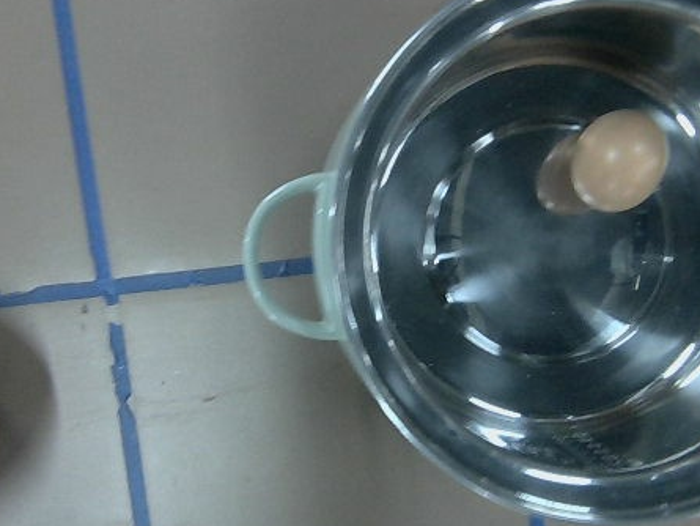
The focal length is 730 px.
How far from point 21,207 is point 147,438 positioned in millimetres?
162

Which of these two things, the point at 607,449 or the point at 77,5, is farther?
the point at 77,5

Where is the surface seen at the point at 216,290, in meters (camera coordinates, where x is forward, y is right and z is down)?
(0.445, -0.082, 0.017)

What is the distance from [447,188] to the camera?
1.347ft

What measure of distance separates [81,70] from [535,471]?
338 mm

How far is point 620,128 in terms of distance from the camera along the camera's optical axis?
1.249 feet

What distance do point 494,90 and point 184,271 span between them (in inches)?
8.21

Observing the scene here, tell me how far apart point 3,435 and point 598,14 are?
1.346 ft

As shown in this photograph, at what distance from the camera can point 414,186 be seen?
404mm

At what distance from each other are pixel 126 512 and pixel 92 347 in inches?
4.25

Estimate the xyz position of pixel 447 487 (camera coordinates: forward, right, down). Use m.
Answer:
(0.461, 0.062, 0.143)

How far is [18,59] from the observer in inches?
16.96

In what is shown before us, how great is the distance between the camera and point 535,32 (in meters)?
0.36

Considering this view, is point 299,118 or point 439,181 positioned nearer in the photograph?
point 439,181

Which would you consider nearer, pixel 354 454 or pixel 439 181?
pixel 439 181

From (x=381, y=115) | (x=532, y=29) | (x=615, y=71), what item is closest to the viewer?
(x=381, y=115)

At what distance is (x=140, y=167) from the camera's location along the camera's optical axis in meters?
0.44

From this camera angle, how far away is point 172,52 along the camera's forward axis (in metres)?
0.43

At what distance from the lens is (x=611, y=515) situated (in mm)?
321

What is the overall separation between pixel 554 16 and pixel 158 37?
0.750 ft

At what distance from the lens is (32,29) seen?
0.43 metres

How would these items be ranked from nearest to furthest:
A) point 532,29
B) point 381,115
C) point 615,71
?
point 381,115 < point 532,29 < point 615,71

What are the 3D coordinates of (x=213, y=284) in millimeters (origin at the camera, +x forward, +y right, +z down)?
(444, -84, 13)
